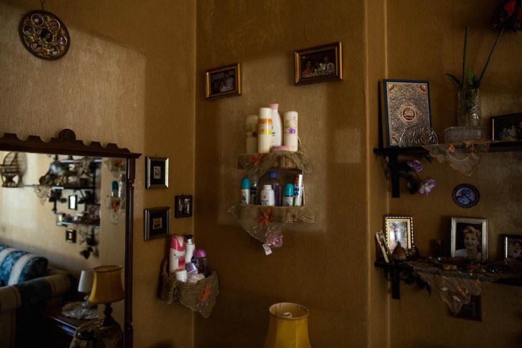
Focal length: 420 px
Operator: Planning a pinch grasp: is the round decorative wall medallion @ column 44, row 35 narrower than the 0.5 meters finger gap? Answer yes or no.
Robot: yes
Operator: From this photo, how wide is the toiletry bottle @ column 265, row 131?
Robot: roughly 0.06 meters
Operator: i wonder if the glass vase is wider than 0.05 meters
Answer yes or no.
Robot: yes
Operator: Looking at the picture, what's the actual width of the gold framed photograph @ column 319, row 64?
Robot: roughly 0.16 meters
